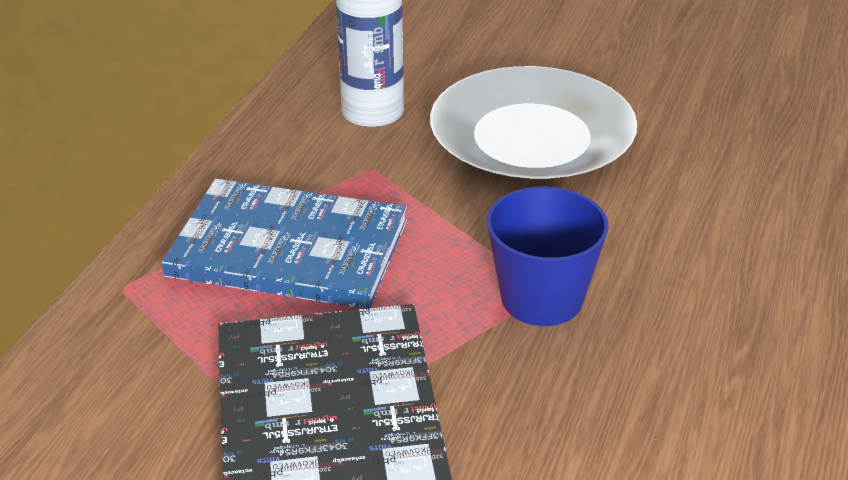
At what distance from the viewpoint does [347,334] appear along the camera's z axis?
37.58 inches

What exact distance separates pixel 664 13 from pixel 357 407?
0.679 m

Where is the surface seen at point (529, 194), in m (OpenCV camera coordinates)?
(0.082, -0.036, 0.997)

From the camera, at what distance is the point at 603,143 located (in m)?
1.166

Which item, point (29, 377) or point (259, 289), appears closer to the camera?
point (29, 377)

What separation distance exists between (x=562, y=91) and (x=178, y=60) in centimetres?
200.6

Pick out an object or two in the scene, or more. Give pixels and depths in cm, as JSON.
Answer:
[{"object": "plate", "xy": [533, 122], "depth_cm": 120.4}, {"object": "book", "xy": [288, 243], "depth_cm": 104.3}]

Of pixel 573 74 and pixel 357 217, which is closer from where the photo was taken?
pixel 357 217

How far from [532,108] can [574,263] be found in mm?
323

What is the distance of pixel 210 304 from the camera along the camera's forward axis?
1.006 meters

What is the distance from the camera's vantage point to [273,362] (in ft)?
3.055

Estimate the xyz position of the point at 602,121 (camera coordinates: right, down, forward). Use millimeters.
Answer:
(167, -111, 1194)

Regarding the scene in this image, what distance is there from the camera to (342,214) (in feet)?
3.522

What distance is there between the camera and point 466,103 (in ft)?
3.988

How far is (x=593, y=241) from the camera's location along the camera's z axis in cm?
98.3

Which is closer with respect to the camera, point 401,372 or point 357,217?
point 401,372

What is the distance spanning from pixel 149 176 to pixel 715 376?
1.945 meters

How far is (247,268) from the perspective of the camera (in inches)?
40.07
